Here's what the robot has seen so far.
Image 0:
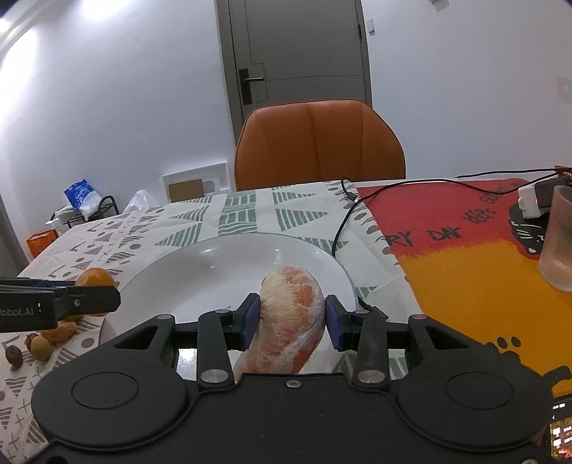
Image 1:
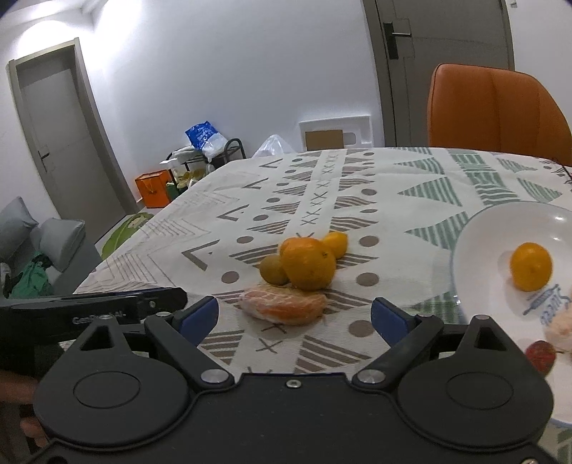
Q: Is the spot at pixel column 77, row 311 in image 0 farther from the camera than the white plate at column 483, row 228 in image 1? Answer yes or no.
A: no
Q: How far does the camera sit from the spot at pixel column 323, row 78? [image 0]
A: about 144 cm
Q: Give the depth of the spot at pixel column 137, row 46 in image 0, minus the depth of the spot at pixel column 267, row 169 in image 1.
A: 73 cm
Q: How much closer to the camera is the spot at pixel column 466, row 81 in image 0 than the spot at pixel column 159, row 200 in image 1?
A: 168 cm
